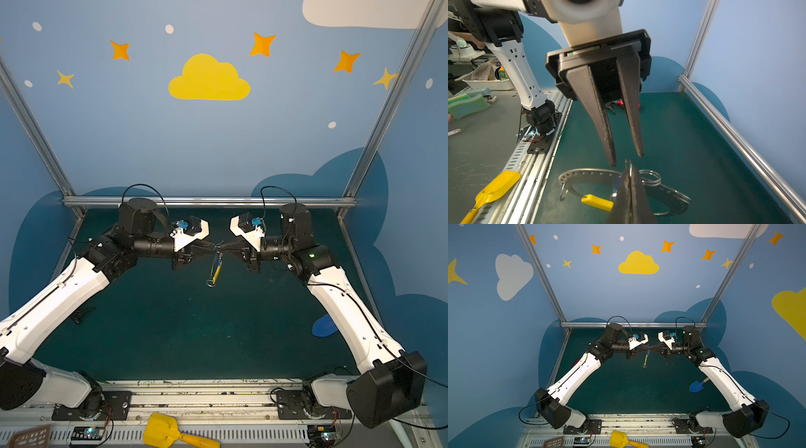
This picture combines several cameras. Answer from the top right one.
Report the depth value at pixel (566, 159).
Approximately 0.454 meters.

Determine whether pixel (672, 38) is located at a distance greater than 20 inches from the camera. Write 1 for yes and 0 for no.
1

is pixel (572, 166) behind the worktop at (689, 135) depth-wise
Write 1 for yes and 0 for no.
0

